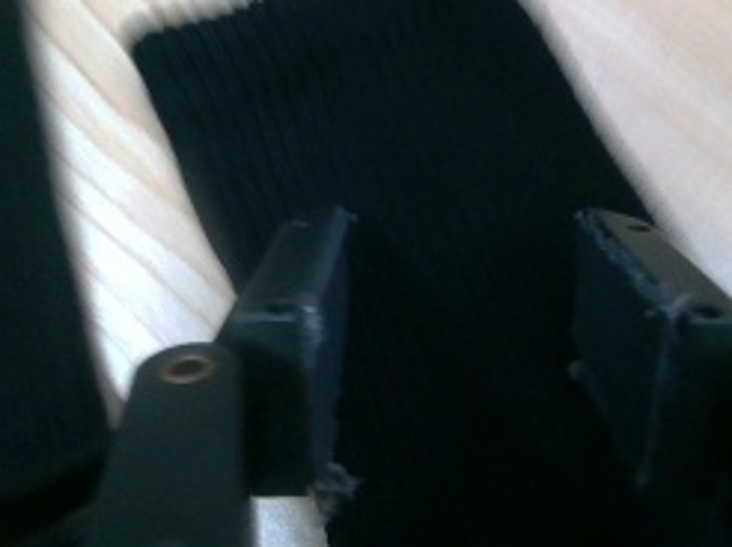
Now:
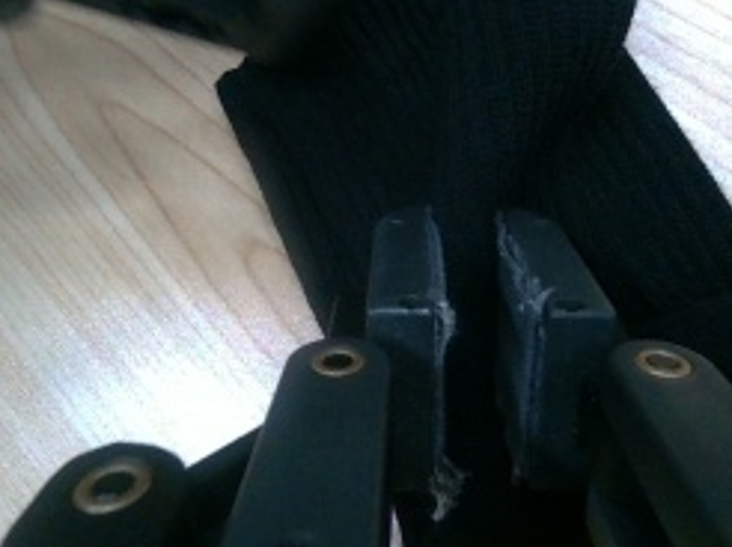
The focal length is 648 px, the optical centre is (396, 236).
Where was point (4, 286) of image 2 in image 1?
out of view
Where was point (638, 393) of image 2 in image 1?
on the gripper
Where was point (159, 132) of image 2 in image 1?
out of view
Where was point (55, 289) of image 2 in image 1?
out of view
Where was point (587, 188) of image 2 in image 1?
out of view
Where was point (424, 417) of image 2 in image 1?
on the gripper
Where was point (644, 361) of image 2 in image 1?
on the gripper
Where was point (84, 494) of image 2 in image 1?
on the gripper
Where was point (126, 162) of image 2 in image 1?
out of view
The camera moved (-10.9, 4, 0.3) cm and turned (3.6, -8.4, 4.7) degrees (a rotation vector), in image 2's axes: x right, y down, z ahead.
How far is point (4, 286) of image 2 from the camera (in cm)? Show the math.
In image 1: out of view, so can't triangulate
Depth by eye ≈ 13.3 cm
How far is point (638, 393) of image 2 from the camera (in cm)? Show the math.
In image 1: it moves with the camera, so can't triangulate
Depth by eye ≈ 6.3 cm
